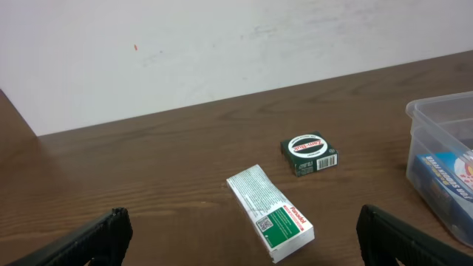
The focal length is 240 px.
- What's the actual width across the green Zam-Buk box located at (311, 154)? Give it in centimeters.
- 6.4 centimeters
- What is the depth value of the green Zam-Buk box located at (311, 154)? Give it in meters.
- 0.335 meters
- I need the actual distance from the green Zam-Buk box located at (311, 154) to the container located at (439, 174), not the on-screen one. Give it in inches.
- 5.5 inches
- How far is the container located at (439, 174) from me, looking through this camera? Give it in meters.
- 0.242 meters
